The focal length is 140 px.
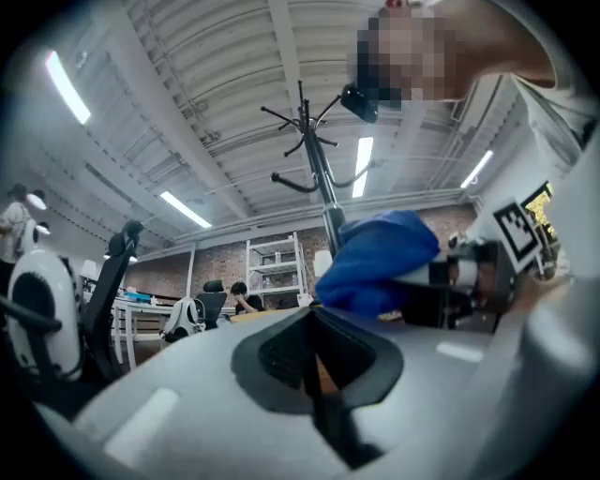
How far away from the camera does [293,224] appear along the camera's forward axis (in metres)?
3.127

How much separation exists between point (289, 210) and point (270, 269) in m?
1.180

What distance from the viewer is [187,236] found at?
309.4cm

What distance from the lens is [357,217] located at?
2.928 metres

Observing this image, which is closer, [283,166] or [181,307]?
[181,307]

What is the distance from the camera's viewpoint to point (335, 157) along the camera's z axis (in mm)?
2127

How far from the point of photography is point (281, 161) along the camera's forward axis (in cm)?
211.7

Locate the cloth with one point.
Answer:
(375, 262)

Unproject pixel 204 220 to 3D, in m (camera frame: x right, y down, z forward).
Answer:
(-1.879, -0.332, 2.340)

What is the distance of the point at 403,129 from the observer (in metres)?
1.545

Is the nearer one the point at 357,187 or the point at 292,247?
the point at 357,187

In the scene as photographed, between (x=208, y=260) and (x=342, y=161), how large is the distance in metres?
3.625

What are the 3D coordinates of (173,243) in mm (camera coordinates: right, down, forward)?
(-3862, 145, 3315)

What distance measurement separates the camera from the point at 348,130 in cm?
171.2

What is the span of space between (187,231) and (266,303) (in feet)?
9.186

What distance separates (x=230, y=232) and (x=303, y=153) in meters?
2.608

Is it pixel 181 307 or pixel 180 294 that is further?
pixel 180 294

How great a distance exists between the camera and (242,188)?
8.214 feet
